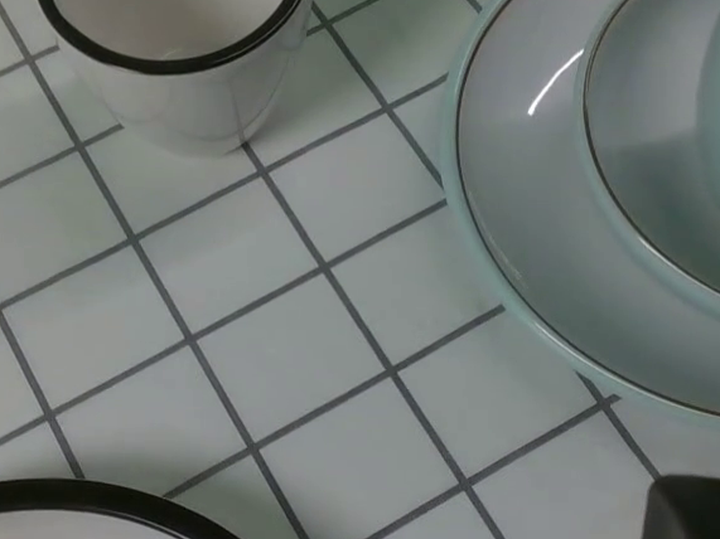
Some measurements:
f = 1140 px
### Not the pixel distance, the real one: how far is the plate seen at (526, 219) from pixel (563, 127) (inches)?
1.4 inches

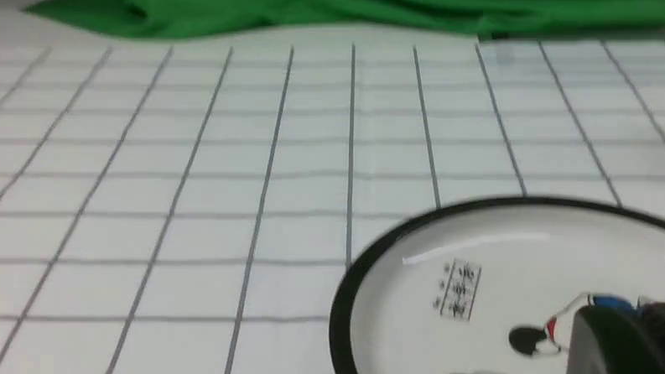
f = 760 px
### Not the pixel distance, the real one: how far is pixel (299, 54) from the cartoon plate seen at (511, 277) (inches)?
11.5 inches

